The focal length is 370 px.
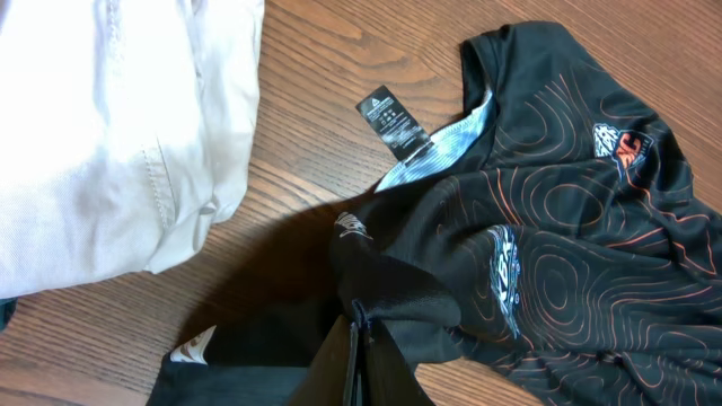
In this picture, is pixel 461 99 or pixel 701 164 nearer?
pixel 461 99

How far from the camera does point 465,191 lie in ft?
0.928

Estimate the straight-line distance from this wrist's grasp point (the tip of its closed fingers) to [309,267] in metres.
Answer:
0.162

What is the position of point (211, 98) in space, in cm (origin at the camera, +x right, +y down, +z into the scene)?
(-8.8, -6.2, 21.3)

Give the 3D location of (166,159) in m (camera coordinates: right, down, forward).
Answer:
(-0.091, -0.021, 0.169)

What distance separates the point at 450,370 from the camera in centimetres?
27.8

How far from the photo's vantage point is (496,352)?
0.932 ft

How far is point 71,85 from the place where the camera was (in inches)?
5.72

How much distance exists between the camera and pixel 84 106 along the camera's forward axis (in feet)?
0.485

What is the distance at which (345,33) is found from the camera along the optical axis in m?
0.272

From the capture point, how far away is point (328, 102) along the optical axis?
10.43 inches

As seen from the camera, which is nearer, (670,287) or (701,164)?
(670,287)

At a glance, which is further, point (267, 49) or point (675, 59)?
point (675, 59)

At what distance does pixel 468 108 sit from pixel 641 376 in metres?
0.270

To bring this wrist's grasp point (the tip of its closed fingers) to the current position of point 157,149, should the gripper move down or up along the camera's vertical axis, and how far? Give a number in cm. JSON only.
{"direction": "up", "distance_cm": 5.9}

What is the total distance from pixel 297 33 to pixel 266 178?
0.354ft

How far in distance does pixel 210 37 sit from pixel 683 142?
1.456 feet

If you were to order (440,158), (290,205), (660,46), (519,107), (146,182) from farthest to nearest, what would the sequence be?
(660,46) → (519,107) → (440,158) → (290,205) → (146,182)

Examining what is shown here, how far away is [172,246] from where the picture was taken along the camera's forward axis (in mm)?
179

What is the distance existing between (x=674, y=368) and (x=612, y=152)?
0.200 m

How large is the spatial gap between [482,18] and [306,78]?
0.164 metres

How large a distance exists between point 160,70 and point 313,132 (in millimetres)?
107

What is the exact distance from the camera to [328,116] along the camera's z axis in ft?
0.867

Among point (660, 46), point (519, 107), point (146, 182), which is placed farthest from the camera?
point (660, 46)

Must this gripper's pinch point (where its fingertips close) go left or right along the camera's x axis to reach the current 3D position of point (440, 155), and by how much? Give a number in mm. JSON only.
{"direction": "right", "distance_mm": 62}

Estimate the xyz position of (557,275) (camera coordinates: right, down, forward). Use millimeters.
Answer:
(161, 59, 300)

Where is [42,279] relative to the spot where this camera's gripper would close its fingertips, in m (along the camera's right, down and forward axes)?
(-0.129, -0.003, 0.051)
